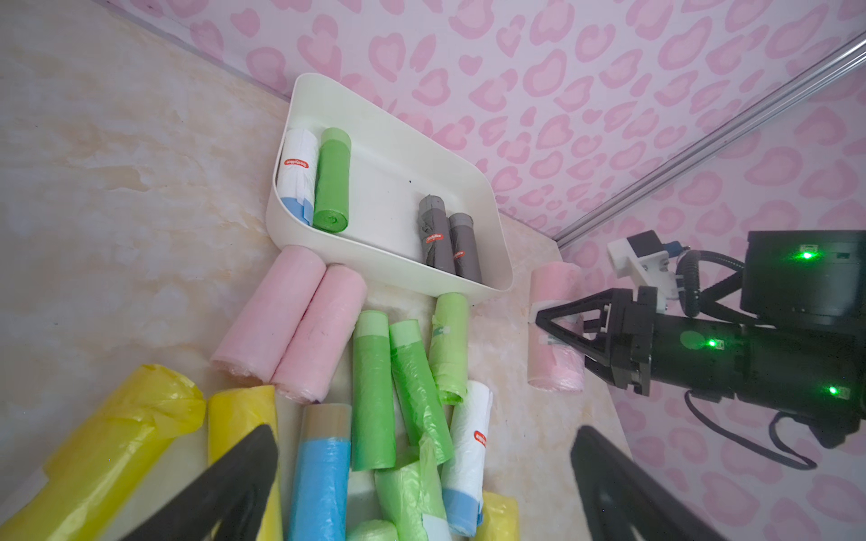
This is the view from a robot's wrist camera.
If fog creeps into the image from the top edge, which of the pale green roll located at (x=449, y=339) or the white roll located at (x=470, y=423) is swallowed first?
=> the pale green roll
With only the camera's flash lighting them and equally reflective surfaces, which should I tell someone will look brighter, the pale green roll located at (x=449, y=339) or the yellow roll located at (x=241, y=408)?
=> the yellow roll
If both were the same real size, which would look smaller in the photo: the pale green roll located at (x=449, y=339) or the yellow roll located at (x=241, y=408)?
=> the pale green roll
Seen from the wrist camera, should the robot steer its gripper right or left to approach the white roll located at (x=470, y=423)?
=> right
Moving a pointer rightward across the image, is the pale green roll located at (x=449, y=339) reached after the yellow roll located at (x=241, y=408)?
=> yes
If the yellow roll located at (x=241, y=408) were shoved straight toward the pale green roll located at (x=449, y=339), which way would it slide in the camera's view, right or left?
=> right
